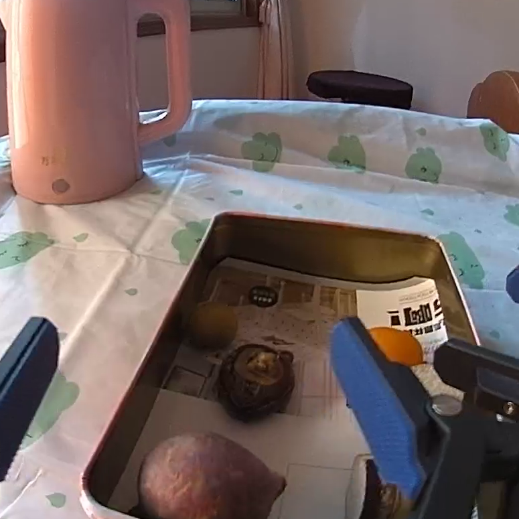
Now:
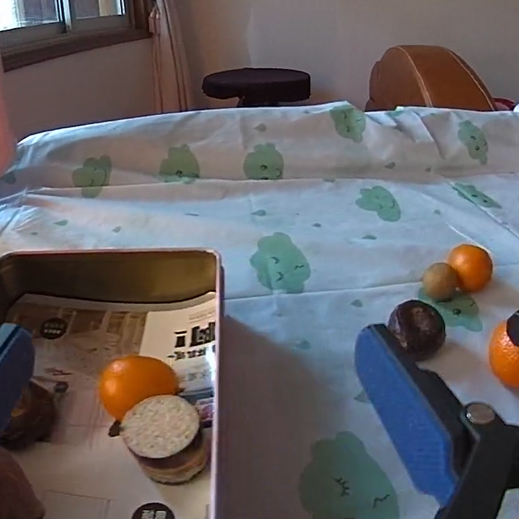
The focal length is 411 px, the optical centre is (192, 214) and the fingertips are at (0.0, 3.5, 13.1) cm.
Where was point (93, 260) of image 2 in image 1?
[316, 232]
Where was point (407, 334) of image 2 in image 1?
out of view
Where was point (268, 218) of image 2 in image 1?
[437, 218]
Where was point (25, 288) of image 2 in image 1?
[229, 251]
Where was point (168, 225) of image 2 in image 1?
[351, 210]
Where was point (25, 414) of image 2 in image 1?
[277, 384]
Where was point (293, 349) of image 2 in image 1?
[487, 336]
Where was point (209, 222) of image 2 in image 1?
[388, 213]
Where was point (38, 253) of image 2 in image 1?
[260, 216]
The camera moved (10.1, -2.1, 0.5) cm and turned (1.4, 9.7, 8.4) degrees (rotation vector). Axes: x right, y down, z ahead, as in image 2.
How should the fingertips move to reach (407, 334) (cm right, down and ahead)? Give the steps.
Same point in image 1: out of view, so can't triangulate
Depth by eye ≈ 19.9 cm
Right of the camera ≈ 12.0 cm
Down from the camera ≈ 6.7 cm
Offset = (right, down, depth) - fingertips = (12.0, 6.7, 19.9) - (0.0, 3.5, 13.1) = (12.0, 3.2, 6.8) cm
Between the fingers? no
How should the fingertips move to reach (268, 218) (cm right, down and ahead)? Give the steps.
Same point in image 1: (437, 218)
Lens distortion: too large to triangulate
Depth by eye ≈ 36.7 cm
Right of the camera = (x - centre x) · depth / focal length = (268 - 192) · 36.7 / 411 = 6.8 cm
Down from the camera = (y - centre y) · depth / focal length = (218 - 214) · 36.7 / 411 = 0.4 cm
Offset = (right, down, depth) - fingertips = (6.8, 0.4, 36.7) - (0.0, 3.5, 13.1) = (6.8, -3.1, 23.6) cm
Between the fingers? no
